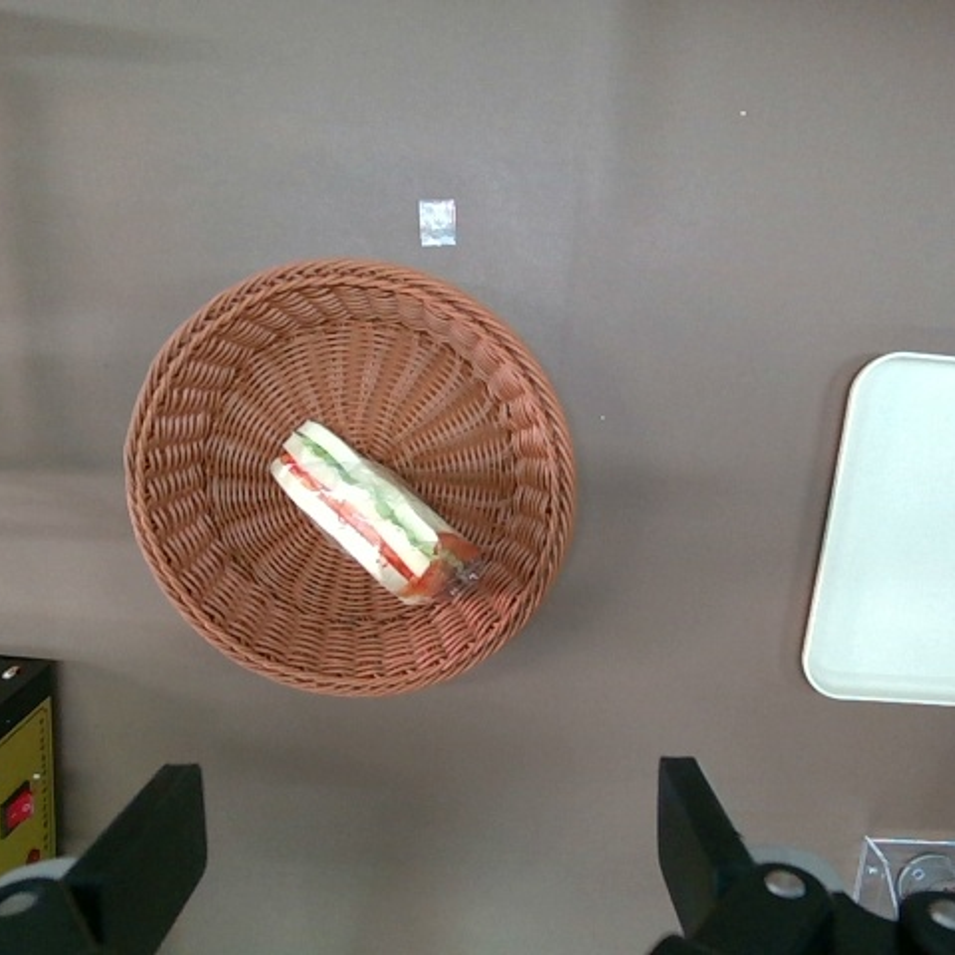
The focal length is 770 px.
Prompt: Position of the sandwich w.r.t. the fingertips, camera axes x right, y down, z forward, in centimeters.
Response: (-6.8, -4.7, 31.5)

